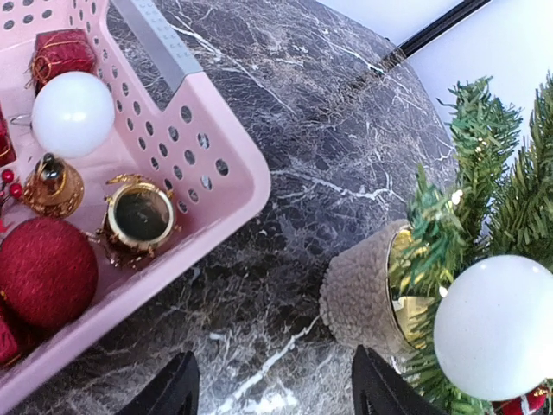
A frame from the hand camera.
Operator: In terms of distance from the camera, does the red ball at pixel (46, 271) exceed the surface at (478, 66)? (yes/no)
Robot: no
